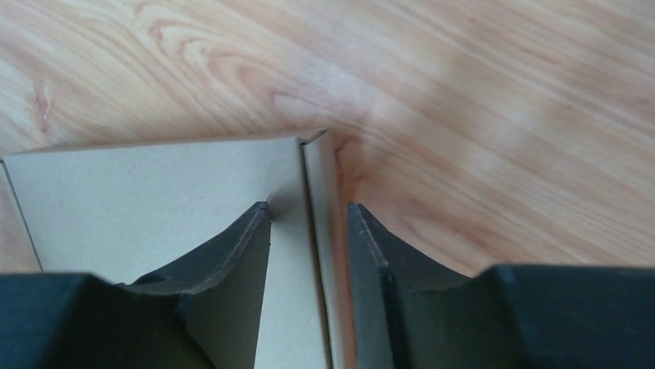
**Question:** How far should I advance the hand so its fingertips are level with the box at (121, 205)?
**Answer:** I'd say 0.019 m.

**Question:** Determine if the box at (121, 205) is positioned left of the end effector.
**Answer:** Yes.

